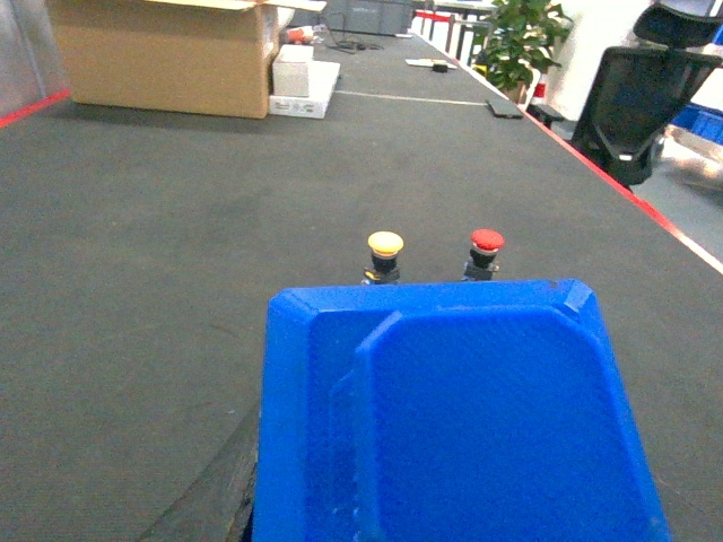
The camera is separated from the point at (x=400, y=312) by 61 millimetres.
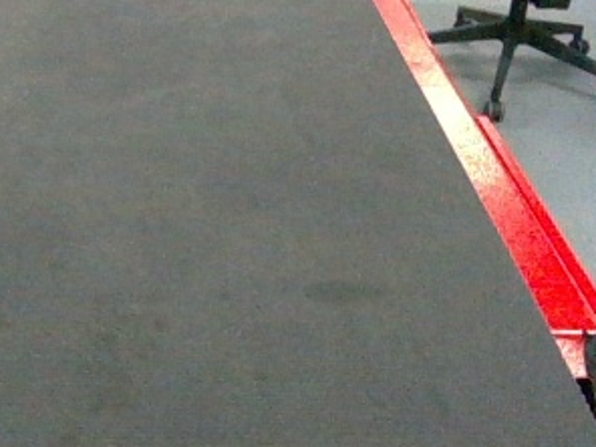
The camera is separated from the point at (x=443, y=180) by 542 millimetres.
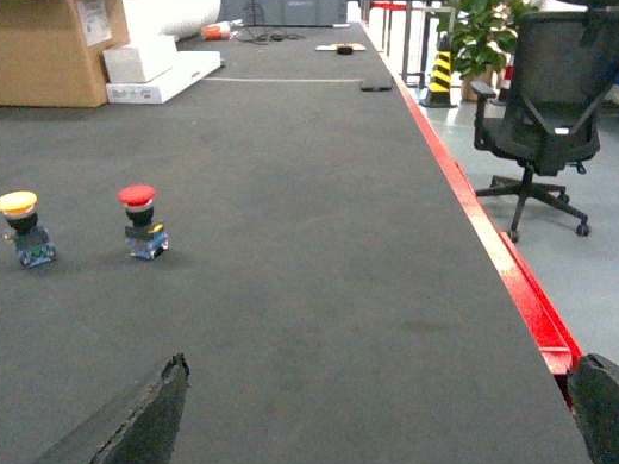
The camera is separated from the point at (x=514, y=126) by 2105 millimetres.
